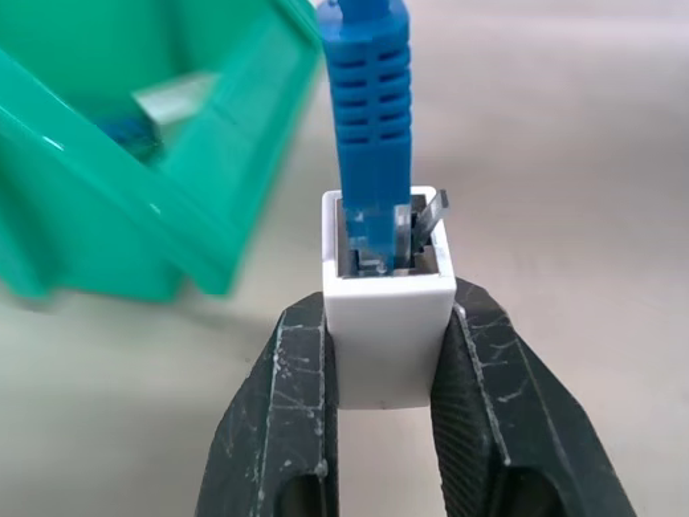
Which object, pixel (40, 94) or pixel (354, 146), has more distance to the camera? In terms of distance to the camera, between pixel (40, 94) and pixel (354, 146) the larger belongs to pixel (40, 94).
pixel (41, 226) vs pixel (31, 138), which is further away In terms of distance to the camera, between pixel (41, 226) and pixel (31, 138) the larger belongs to pixel (41, 226).
How far back from the lens is pixel (98, 428)? Pixel (98, 428) is at a depth of 0.117 metres.
Farther one, pixel (45, 326) or pixel (480, 448)? When pixel (45, 326) and pixel (480, 448) are compared by camera distance, the farther is pixel (45, 326).
